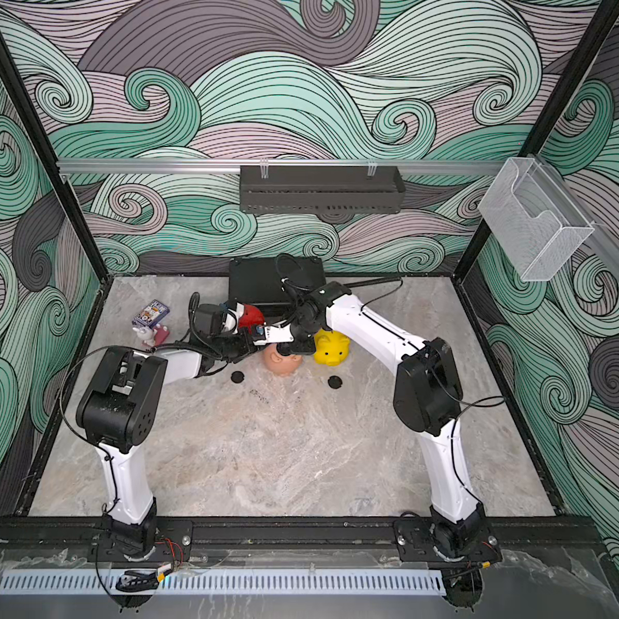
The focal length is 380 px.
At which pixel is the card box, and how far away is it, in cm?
(150, 315), 110.5 cm
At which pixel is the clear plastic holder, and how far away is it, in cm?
(522, 210), 84.1 cm
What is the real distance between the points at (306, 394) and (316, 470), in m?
0.19
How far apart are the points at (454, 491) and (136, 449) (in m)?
0.52
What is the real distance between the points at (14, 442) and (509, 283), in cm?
130.8
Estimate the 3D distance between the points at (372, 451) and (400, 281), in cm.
43.8
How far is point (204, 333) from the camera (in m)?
0.80
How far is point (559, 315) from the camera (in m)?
0.87
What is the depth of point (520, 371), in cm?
99.8
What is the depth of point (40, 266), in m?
0.94
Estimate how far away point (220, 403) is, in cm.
95.2
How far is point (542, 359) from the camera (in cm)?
91.9
